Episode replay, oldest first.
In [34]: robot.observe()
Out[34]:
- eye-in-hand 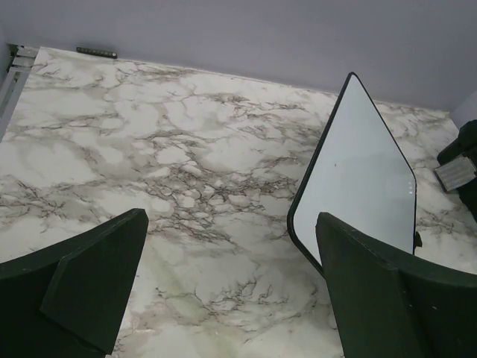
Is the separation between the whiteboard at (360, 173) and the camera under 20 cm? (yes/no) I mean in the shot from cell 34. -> No
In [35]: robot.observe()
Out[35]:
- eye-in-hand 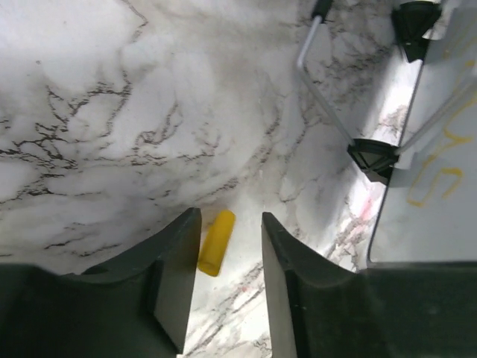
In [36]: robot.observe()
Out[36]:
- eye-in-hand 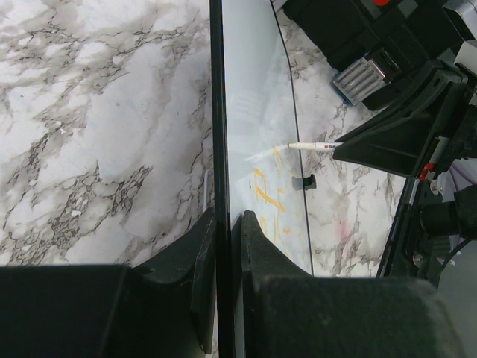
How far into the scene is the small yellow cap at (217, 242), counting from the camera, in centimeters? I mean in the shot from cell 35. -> 15
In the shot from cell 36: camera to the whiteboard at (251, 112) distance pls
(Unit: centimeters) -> 19
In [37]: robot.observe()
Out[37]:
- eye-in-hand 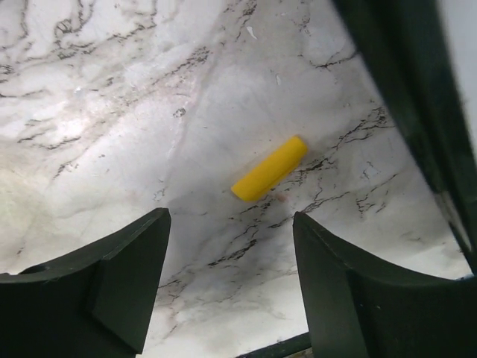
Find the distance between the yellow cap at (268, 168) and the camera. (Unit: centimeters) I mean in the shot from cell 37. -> 15
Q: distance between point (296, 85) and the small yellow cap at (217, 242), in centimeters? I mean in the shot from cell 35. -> 12
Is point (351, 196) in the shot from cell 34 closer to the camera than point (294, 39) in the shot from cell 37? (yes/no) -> No
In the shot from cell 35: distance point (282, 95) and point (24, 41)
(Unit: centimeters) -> 14
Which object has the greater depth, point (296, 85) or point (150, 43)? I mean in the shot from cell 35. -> point (296, 85)
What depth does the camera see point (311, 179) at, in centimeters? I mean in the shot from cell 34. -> 36
